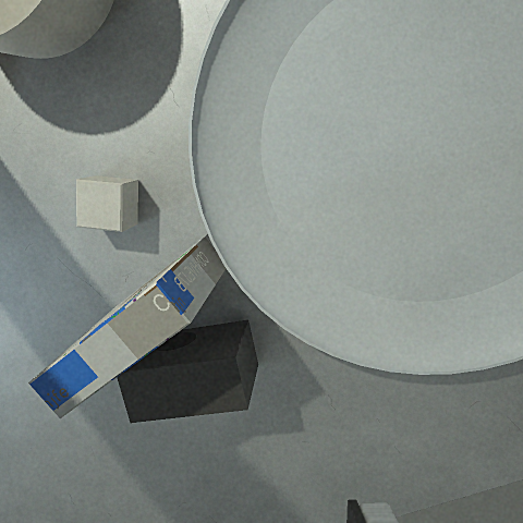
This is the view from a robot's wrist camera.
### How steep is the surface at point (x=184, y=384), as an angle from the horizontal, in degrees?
roughly 0 deg

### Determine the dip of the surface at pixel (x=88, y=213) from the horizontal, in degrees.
roughly 0 deg

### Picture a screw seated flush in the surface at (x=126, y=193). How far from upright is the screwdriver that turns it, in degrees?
roughly 89 deg

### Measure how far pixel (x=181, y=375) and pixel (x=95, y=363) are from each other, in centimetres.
roughly 6.1 cm

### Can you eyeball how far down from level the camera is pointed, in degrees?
roughly 74 deg

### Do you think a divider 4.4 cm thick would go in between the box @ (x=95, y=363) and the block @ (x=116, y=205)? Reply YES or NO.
NO

